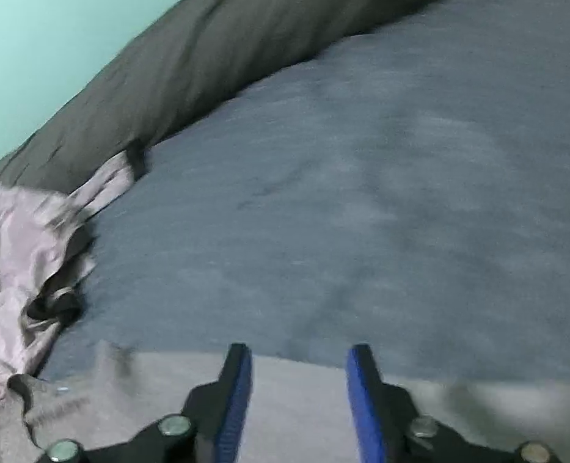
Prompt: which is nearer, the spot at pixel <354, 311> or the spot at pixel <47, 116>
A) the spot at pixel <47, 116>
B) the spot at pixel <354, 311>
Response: B)

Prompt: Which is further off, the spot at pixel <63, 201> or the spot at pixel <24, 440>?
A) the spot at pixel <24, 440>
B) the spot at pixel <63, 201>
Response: B)

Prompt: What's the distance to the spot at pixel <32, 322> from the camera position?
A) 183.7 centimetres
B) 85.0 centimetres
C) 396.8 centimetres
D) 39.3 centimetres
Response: D)

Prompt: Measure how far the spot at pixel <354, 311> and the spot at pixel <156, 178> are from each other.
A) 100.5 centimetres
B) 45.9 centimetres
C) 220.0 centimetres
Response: B)

